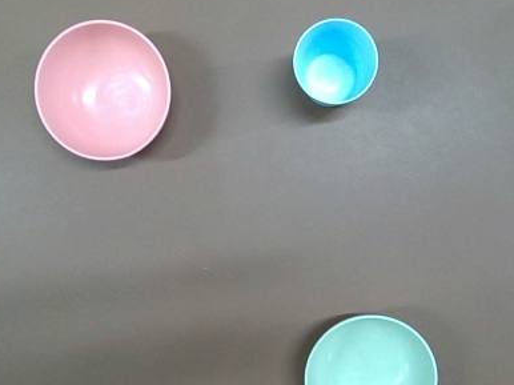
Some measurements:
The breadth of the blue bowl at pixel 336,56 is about 8.2 cm.
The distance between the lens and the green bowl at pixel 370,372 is 57.2 cm.
